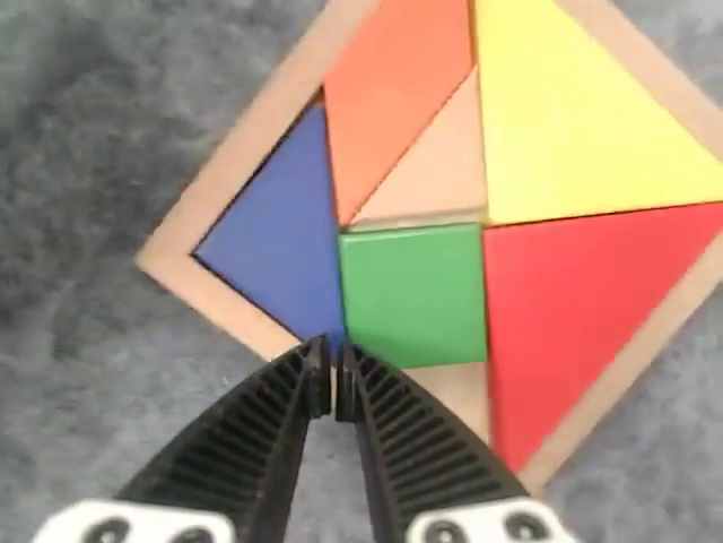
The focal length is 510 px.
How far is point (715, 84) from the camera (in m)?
0.134
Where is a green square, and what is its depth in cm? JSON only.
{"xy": [412, 294], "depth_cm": 12.5}
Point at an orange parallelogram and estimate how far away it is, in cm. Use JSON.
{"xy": [395, 92], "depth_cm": 12.3}
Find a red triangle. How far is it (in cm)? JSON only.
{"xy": [576, 307], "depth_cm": 12.9}
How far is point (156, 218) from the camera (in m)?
0.126
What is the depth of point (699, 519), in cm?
15.4
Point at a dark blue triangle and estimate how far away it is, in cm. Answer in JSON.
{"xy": [277, 242], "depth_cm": 12.3}
